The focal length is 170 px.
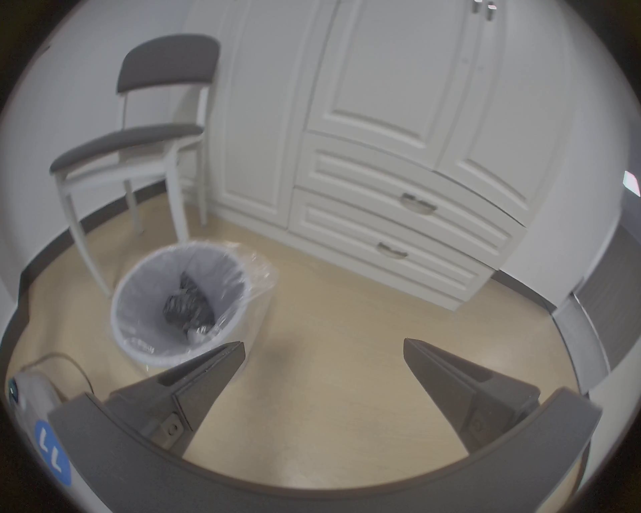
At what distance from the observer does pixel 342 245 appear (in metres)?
0.640

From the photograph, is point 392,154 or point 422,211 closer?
point 392,154

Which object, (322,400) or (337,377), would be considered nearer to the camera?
(322,400)

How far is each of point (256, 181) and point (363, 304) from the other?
1.969 feet

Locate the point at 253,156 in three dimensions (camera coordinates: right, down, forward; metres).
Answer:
(-0.243, -0.368, 0.555)

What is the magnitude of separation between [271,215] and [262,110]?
38.8 centimetres

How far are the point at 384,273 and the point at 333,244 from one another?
0.741 feet

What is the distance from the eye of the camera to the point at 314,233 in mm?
653

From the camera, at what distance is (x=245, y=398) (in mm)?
293

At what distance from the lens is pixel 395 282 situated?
2.135ft

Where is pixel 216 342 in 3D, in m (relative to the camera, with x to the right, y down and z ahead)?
(-0.119, 0.098, 0.168)

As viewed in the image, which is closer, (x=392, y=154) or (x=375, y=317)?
(x=392, y=154)

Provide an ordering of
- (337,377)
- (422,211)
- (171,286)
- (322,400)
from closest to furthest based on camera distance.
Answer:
(171,286) < (322,400) < (337,377) < (422,211)

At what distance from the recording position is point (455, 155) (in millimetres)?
353

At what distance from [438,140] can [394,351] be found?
61.0cm

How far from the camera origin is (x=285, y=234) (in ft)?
2.333

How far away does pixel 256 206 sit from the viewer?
0.679 meters

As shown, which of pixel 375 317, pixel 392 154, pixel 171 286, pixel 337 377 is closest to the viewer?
pixel 171 286

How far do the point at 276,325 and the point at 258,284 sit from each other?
24.5 cm

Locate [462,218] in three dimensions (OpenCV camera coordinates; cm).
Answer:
(43.1, -11.5, 42.6)

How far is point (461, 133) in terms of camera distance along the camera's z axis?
0.315 metres

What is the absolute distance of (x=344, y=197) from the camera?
536mm

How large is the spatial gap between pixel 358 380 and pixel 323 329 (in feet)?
0.552
